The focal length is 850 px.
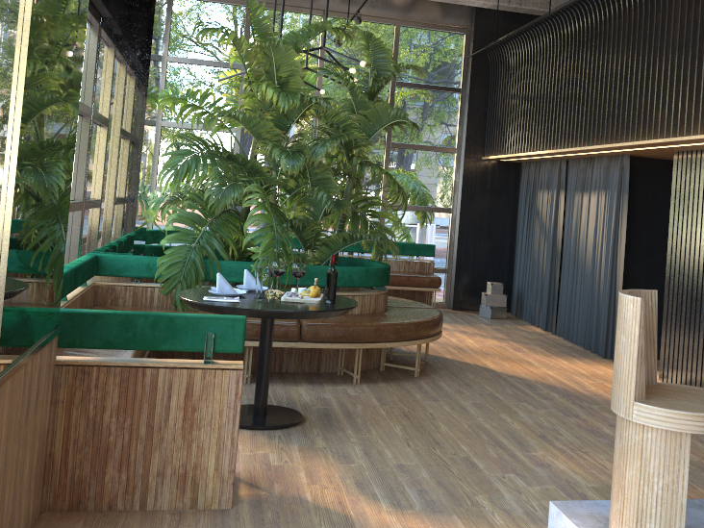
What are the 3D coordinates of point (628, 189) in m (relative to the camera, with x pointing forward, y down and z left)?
(8.03, -0.70, -2.67)

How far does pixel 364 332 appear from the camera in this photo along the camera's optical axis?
653 centimetres

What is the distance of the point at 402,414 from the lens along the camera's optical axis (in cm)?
582

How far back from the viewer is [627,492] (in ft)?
11.1

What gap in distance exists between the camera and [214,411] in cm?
396

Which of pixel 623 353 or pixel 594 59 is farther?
pixel 594 59

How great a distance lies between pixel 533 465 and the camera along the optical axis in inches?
191

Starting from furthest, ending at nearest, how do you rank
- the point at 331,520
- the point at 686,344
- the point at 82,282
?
the point at 686,344 → the point at 82,282 → the point at 331,520

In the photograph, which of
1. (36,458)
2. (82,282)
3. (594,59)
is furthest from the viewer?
(594,59)

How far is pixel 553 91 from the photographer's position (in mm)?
8872

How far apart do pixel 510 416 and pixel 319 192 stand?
233 cm

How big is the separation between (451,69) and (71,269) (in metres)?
7.03

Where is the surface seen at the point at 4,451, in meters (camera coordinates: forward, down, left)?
(3.06, 0.61, 1.14)

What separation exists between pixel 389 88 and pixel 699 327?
5.73m

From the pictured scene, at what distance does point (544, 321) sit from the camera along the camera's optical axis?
9944mm

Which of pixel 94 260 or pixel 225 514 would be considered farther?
pixel 94 260

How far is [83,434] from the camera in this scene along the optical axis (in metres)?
3.89

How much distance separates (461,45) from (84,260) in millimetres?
6779

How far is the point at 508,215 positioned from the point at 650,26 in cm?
479

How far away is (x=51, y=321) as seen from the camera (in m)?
3.67

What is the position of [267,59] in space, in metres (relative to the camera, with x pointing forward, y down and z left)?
(7.24, -1.74, 0.72)

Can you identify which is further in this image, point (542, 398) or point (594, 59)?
point (594, 59)

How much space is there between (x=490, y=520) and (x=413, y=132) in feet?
12.6
